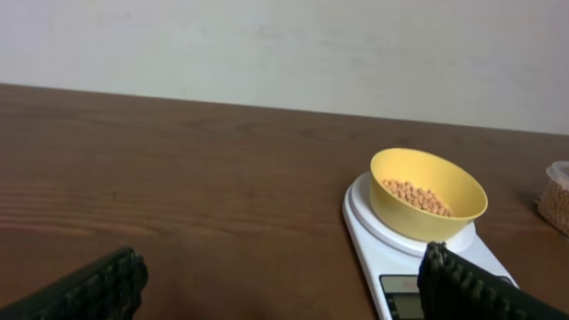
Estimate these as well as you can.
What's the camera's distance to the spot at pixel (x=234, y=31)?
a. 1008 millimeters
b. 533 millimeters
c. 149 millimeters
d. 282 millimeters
b

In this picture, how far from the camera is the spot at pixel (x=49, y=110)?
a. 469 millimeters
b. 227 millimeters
a

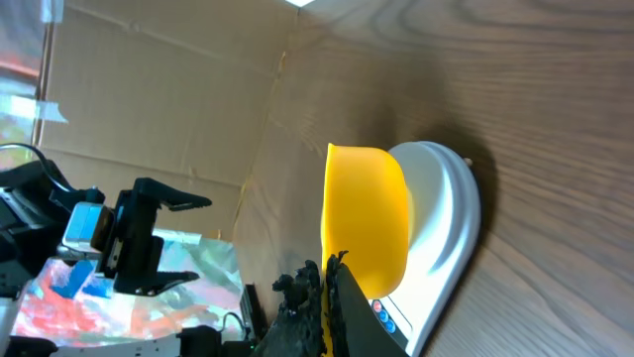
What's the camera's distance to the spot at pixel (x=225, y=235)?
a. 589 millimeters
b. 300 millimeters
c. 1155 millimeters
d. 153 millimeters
c

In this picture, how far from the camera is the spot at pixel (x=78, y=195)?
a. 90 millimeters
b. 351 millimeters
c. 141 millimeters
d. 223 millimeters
b

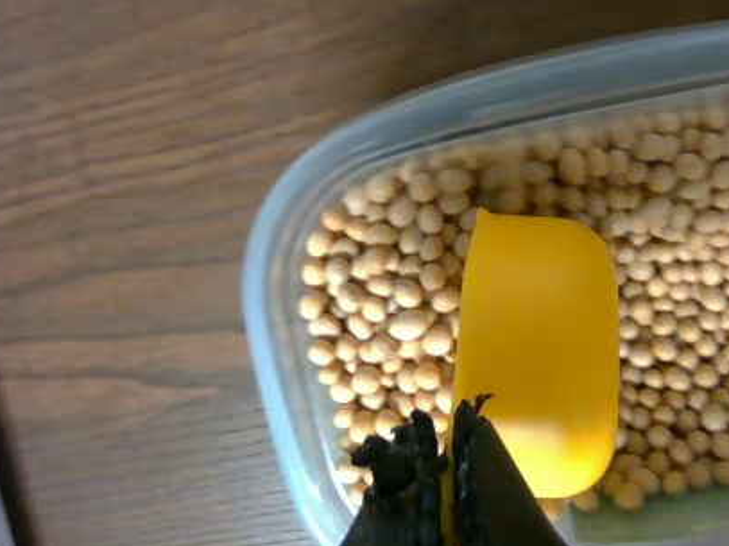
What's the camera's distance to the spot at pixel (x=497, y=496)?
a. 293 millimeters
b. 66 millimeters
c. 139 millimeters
b

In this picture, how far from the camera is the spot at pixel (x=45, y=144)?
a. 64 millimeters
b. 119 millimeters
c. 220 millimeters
c

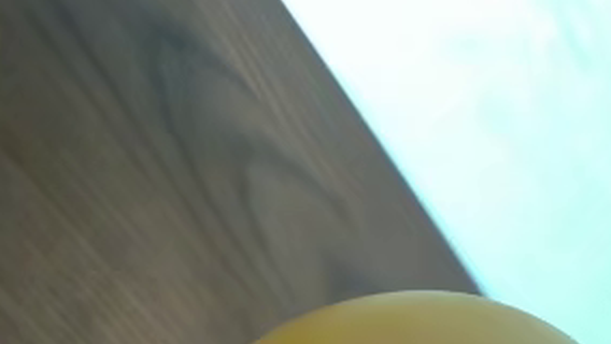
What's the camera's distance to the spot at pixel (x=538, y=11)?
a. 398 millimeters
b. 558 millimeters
a

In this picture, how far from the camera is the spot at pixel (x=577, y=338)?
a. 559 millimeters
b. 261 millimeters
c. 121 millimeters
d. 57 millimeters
a

